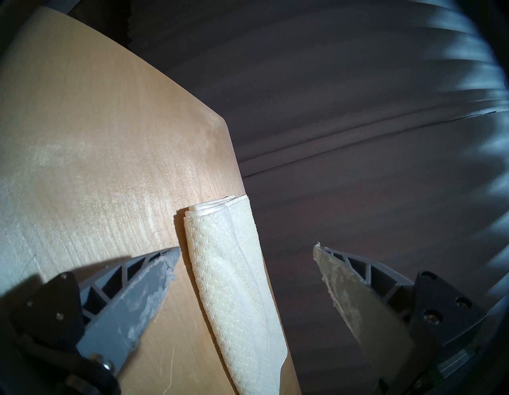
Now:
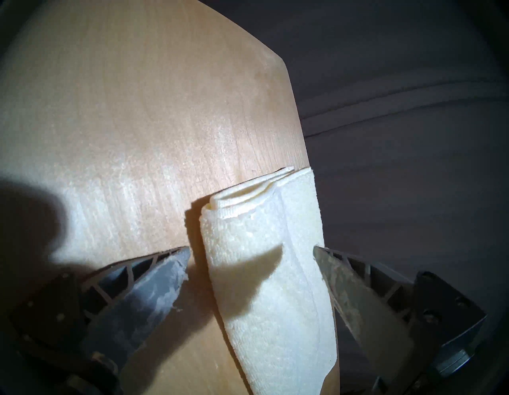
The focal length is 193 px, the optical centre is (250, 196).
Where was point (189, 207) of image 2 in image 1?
[175, 213]
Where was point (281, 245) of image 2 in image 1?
[231, 236]
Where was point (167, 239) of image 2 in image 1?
[165, 230]
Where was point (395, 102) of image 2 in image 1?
[311, 147]
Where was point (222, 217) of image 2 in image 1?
[199, 214]
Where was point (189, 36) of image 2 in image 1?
[169, 108]
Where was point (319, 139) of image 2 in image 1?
[253, 179]
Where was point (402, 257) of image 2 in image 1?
hidden
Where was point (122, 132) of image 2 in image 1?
[142, 166]
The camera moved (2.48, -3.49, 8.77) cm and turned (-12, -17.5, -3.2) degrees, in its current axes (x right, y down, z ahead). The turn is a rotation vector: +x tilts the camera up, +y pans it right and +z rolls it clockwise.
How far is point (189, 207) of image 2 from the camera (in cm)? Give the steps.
In image 1: (175, 213)
Lens distortion: small
Corrected for the turn = (175, 213) rotated by (12, 17.5, 3.2) degrees = (238, 170)
Disparity in x = 238 - 189 = 49 px
Pixels from centre = 238 - 250 = -12 px
Depth = (focal length × move right - pixels from centre × move ahead) / disparity = (193 × 2.48 - (-12) × 8.77) / 49 = (478.64 - (-105.24)) / 49 = 583.88 / 49 = 11.9 cm
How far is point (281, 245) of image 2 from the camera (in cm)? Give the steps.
In image 1: (231, 236)
Lens distortion: small
Corrected for the turn = (231, 236) rotated by (12, 17.5, 3.2) degrees = (289, 196)
Disparity in y = 196 - 245 = -49 px
Pixels from centre = 196 - 196 = 0 px
Depth = (focal length × move down - pixels from centre × move ahead) / disparity = (193 × (-3.49) - 0 × 8.77) / (-49) = (-673.57 - 0) / (-49) = -673.57 / (-49) = 13.7 cm
